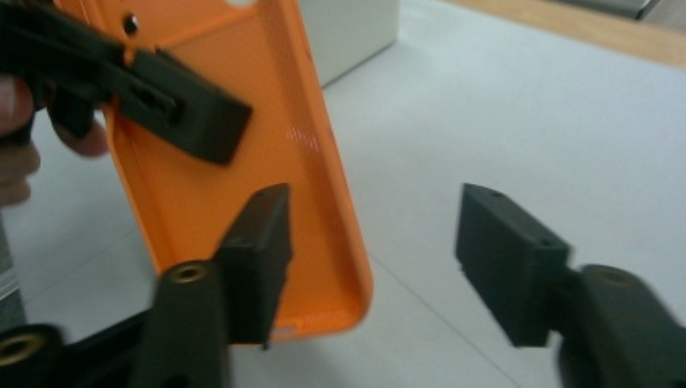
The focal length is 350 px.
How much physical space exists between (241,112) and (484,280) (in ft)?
0.33

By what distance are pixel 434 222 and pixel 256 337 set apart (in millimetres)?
187

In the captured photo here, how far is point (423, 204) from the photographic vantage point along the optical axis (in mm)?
252

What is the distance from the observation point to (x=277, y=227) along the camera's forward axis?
3.24 inches

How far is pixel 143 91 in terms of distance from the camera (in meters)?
0.13

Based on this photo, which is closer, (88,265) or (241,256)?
(241,256)

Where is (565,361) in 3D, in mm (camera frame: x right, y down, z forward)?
(43, 33, 68)

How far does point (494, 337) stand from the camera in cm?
19.3

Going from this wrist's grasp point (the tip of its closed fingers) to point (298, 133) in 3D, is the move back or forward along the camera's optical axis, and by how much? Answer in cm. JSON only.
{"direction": "forward", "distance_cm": 2.3}

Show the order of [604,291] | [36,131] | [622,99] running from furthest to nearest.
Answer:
[36,131], [622,99], [604,291]

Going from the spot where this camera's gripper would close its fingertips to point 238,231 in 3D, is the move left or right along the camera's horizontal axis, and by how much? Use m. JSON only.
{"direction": "left", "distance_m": 0.031}

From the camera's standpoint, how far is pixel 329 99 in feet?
1.11

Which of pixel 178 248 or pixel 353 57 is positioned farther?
pixel 353 57

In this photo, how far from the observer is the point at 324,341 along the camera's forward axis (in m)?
0.20

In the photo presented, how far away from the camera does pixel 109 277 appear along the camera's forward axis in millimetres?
253

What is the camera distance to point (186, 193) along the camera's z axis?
151 millimetres

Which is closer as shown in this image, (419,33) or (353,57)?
(353,57)

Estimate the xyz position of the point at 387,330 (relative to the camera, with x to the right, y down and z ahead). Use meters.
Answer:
(0.026, 0.080, 0.204)

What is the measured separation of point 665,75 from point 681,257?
179mm

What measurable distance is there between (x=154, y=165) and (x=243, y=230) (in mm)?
98

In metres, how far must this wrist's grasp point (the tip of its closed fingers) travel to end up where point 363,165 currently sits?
0.17

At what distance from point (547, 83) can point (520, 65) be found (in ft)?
0.11

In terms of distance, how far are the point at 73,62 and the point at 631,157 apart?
12.92 inches

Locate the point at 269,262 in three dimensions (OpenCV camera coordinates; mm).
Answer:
(-15, 15, 75)

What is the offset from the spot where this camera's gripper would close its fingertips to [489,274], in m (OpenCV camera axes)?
(0.027, 0.013, -0.026)

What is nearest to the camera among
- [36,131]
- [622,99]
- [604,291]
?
[604,291]

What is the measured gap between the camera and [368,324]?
207 millimetres
